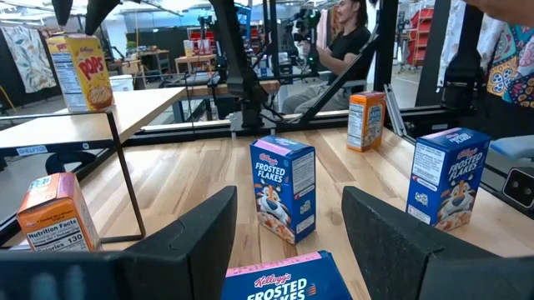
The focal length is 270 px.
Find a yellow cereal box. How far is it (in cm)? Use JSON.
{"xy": [77, 53], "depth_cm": 43.6}
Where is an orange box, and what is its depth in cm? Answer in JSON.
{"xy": [368, 101], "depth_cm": 55.3}
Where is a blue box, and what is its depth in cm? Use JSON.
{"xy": [301, 277], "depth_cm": 13.7}
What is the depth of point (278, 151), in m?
0.311
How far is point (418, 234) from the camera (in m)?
0.066
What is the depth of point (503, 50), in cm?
225.6
